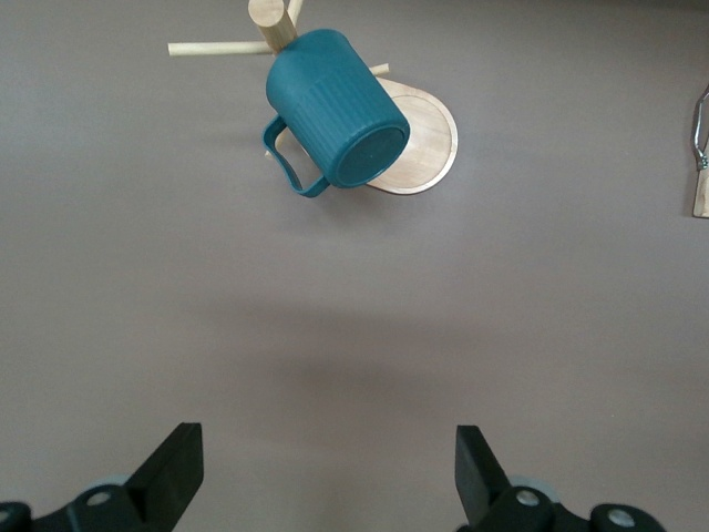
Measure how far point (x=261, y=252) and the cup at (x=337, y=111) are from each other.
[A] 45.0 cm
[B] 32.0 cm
B
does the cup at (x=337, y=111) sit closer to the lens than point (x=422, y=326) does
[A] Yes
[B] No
A
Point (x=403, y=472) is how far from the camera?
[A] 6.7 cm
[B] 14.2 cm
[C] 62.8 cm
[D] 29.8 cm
C
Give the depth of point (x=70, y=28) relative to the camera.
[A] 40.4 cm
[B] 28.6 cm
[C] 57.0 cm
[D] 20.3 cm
C
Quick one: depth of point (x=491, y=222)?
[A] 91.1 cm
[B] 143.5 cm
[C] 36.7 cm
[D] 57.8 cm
D
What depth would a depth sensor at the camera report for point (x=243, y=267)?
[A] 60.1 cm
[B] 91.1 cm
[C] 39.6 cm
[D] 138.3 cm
A
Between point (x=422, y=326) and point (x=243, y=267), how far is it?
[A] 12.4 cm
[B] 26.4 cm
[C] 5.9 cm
B
